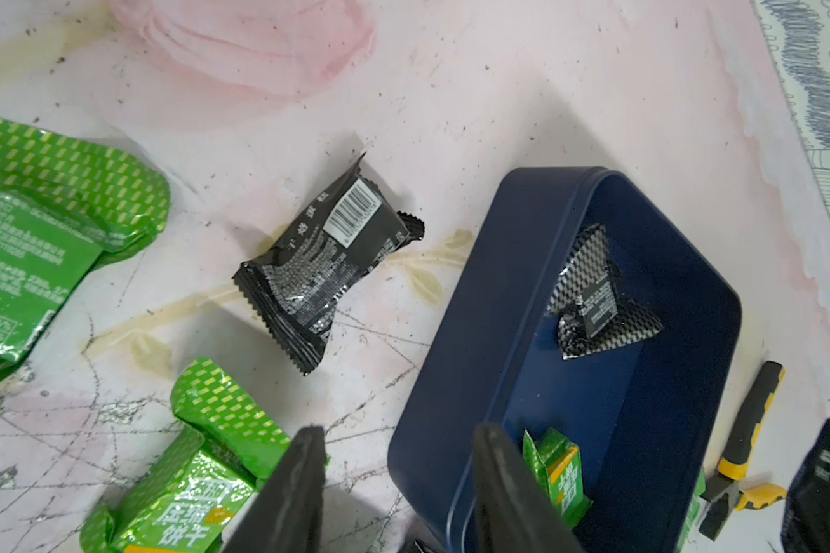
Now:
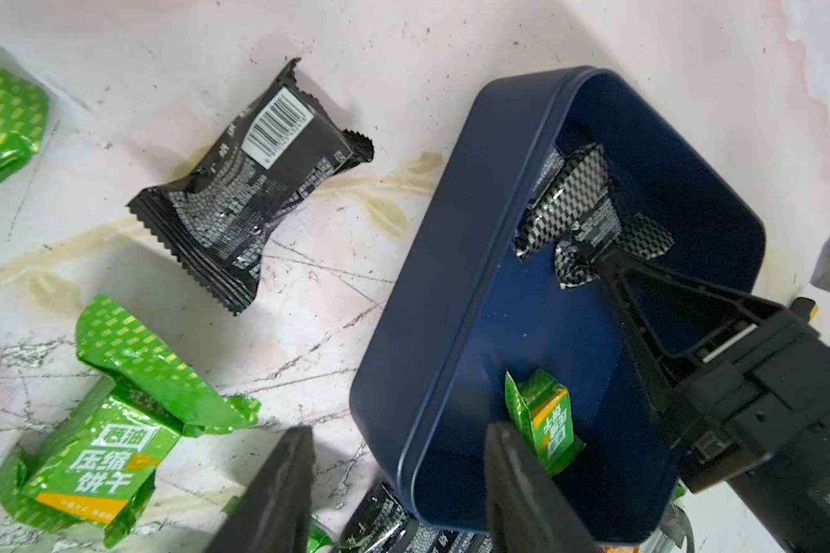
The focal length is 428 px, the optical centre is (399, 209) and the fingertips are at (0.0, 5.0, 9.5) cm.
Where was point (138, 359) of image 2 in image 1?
[230, 416]
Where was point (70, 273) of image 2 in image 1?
[165, 335]
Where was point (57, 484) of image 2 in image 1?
[144, 537]
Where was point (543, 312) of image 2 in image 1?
[554, 375]
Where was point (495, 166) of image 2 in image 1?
[524, 244]
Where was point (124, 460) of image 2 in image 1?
[204, 513]
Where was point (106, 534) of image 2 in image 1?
out of view
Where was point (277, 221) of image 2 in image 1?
[346, 291]
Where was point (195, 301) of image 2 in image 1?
[265, 362]
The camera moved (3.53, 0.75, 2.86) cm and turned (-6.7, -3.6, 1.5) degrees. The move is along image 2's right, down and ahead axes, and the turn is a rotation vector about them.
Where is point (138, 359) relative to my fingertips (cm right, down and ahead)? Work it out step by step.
Same point in image 1: (230, 416)
Lens distortion: small
With the camera's turn undone = (230, 416) rotated by (6.7, 3.6, -1.5) degrees = (272, 357)
Shift in x = 272 − 138 = 134 px
Pixels from centre = 272 − 399 = -127 px
Depth = (focal length × move right − pixels from centre × move ahead) / shift = (428 × 3.53 − (-127) × 2.86) / 134 = (1510.84 − (-363.22)) / 134 = 1874.06 / 134 = 14.0 cm
Right of the camera ≈ -8.6 cm
Down from the camera ≈ 4.6 cm
Offset = (right, down, depth) − fingertips = (-8.6, 4.6, 14.0) − (0.0, 5.0, 9.5) = (-8.6, -0.4, 4.5) cm
Between the fingers? no
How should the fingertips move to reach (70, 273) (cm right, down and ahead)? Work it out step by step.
Same point in image 1: (165, 335)
Lens distortion: small
With the camera's turn undone = (165, 335) rotated by (6.7, 3.6, -1.5) degrees = (207, 285)
Shift in x = 207 − 70 = 137 px
Pixels from centre = 207 − 399 = -192 px
Depth = (focal length × move right − pixels from centre × move ahead) / shift = (428 × 3.53 − (-192) × 2.86) / 137 = (1510.84 − (-549.12)) / 137 = 2059.96 / 137 = 15.0 cm
Right of the camera ≈ -11.6 cm
Down from the camera ≈ 2.1 cm
Offset = (right, down, depth) − fingertips = (-11.6, 2.1, 15.0) − (0.0, 5.0, 9.5) = (-11.6, -2.9, 5.5) cm
Between the fingers? no
